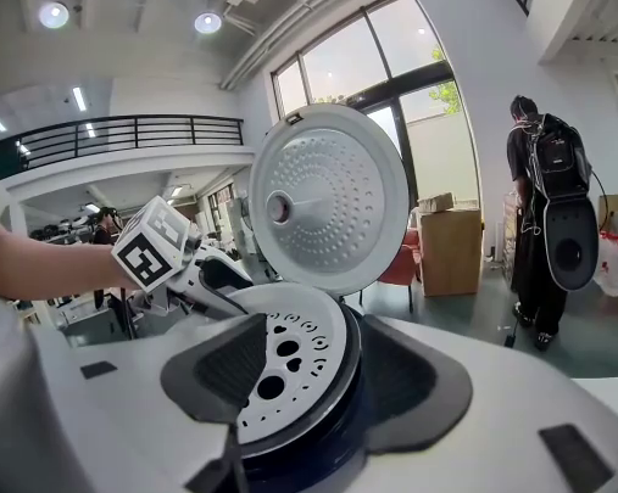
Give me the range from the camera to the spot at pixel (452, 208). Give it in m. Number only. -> 1.27
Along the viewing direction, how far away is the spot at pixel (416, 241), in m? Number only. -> 1.70
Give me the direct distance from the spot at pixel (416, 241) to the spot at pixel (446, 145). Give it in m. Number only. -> 1.57
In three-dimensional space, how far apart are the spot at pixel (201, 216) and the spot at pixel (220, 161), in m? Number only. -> 3.63
